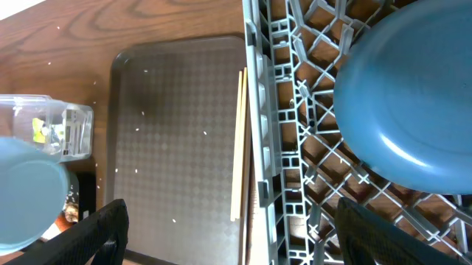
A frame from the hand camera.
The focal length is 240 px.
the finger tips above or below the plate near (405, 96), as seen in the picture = below
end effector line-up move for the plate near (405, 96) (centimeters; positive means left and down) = -15, -1
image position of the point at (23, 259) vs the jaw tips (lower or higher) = lower
